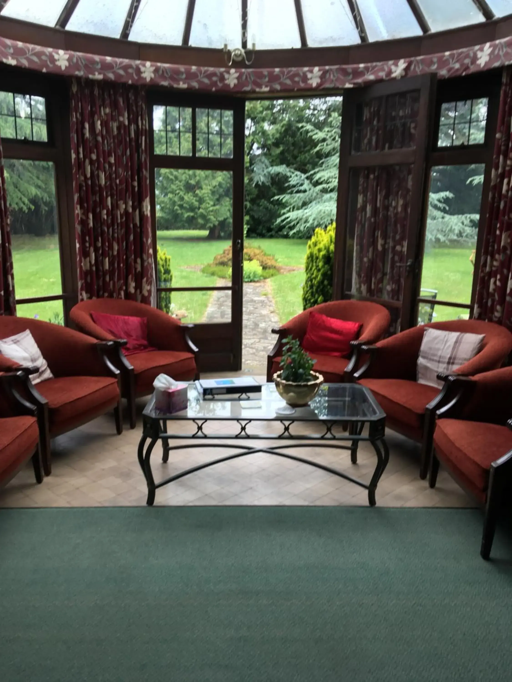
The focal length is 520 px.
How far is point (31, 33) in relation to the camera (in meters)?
3.77

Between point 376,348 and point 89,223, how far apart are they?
2465 mm

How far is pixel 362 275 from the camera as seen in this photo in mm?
4570

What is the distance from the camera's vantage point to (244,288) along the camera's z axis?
9.96 meters

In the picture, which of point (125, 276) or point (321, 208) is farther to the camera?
point (321, 208)

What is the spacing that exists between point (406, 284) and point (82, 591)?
3035mm

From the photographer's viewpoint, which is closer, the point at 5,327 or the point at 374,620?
the point at 374,620

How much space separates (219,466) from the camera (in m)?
3.24

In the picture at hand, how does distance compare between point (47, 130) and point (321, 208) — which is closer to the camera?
point (47, 130)

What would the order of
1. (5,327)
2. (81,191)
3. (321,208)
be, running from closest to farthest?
(5,327) → (81,191) → (321,208)

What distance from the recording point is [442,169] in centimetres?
396

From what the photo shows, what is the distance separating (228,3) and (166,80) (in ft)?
2.83

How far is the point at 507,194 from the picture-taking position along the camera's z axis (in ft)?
11.5

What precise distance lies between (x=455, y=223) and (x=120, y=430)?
9.63 feet

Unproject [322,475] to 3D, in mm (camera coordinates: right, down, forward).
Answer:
(398, 806, 3119)

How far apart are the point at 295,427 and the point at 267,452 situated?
831 millimetres

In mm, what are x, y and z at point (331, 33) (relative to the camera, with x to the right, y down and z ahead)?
(618, -2524, 4281)

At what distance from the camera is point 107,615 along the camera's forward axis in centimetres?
199

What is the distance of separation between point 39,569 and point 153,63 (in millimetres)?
3599

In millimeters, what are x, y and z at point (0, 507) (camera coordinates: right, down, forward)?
(-1338, 875, 2729)

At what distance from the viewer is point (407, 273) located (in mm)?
3982

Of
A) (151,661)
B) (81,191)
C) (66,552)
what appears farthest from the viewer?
(81,191)

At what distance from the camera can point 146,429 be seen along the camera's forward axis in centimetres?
271
